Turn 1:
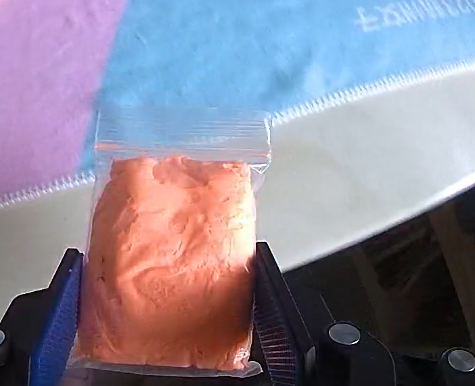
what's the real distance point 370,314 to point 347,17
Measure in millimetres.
About 822 millimeters
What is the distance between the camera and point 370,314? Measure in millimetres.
About 914 millimeters
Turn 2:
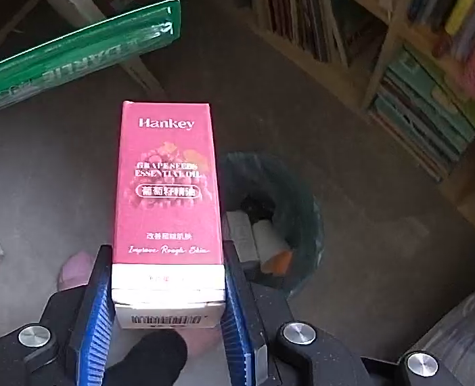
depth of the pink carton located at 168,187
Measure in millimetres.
About 112 millimeters
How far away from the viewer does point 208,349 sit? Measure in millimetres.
About 827 millimeters
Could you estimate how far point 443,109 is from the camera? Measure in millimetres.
About 619 millimeters
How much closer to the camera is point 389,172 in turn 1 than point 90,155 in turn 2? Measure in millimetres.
711 millimeters
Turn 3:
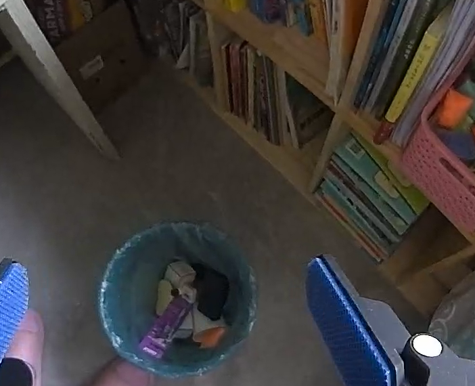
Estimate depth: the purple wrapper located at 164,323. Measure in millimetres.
About 698 millimeters
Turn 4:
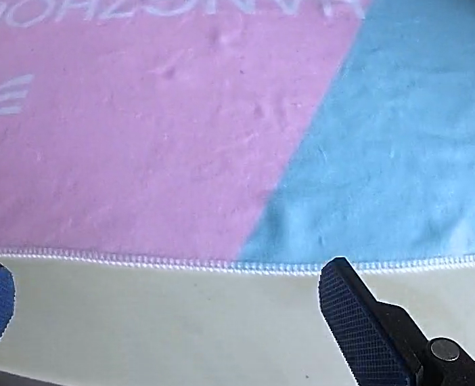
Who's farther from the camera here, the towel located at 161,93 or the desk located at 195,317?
The towel
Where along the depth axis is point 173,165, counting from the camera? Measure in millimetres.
About 238 millimeters
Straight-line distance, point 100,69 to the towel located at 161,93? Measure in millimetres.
About 53 millimeters
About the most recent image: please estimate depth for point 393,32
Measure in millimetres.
About 295 millimeters
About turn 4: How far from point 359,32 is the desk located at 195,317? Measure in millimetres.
About 234 millimeters
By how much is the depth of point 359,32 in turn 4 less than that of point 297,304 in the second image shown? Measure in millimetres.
534 millimeters
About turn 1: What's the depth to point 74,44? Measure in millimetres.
About 211 millimeters
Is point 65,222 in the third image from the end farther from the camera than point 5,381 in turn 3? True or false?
True
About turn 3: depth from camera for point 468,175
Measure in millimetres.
About 416 millimeters
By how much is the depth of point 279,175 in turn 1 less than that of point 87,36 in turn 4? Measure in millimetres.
89 millimeters
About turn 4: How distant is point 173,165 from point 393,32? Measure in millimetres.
About 203 millimeters
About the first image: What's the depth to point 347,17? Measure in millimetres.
About 233 millimeters
